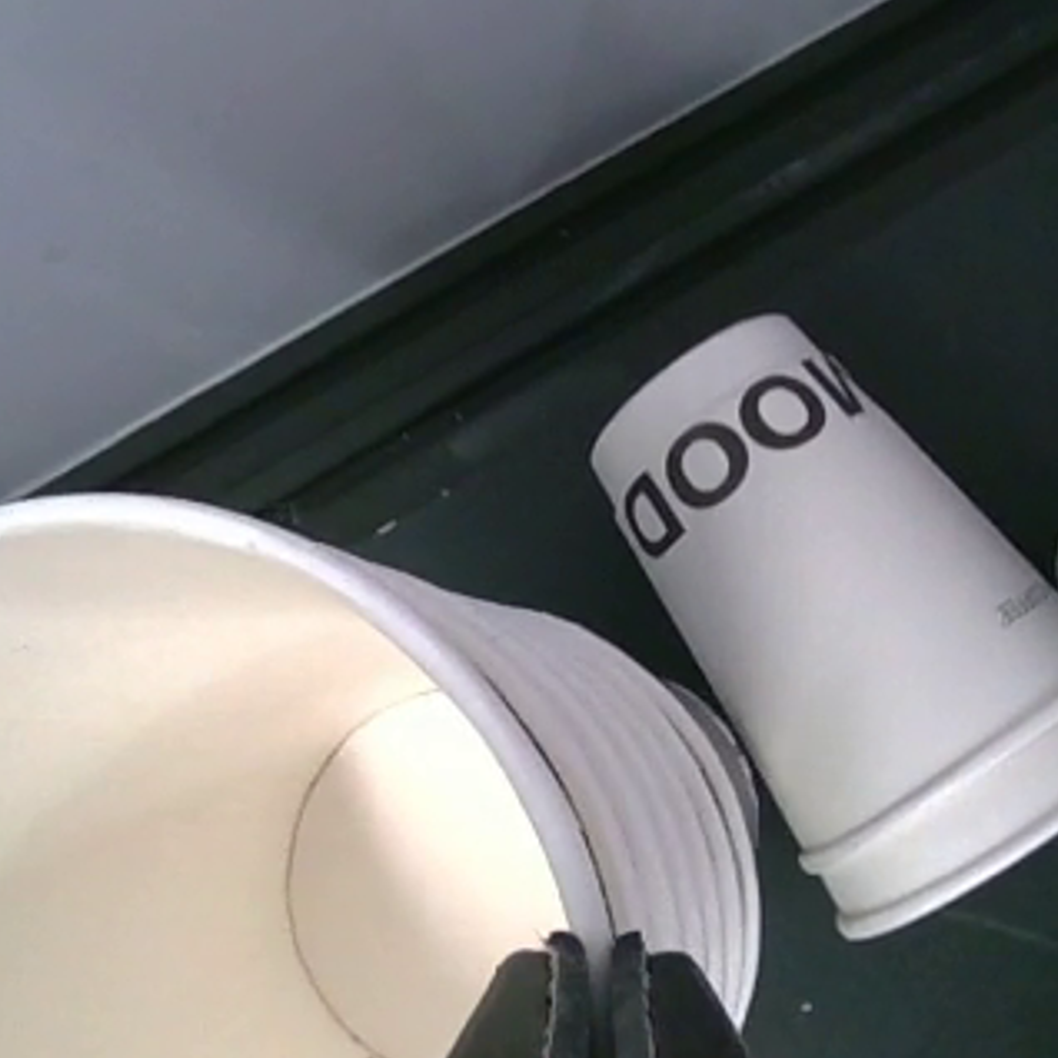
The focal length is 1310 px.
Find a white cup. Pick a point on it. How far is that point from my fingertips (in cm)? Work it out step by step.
Where the fingertips would meet: pixel (596, 1017), depth ≈ 9.6 cm
White cup: pixel (929, 706), depth ≈ 26.6 cm
Ahead = object depth - fingertip depth = 26.6 - 9.6 = 17.0 cm
Right of the fingertips ≈ 6.9 cm
Down from the fingertips ≈ -0.4 cm
Distance = √(ahead² + right² + down²) = √(17.0² + 6.9² + (-0.4)²) = 18.4 cm
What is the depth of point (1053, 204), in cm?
37.1
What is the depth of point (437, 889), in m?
0.193
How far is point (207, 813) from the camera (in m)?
0.176
